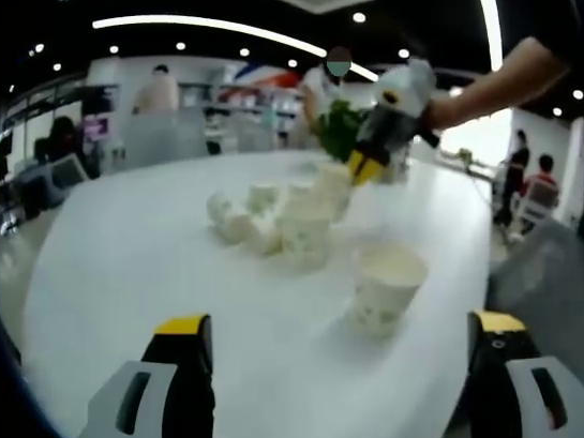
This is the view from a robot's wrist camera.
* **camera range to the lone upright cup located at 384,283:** 6.8in
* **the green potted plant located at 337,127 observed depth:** 31.0in
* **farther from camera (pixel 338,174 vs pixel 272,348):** pixel 338,174
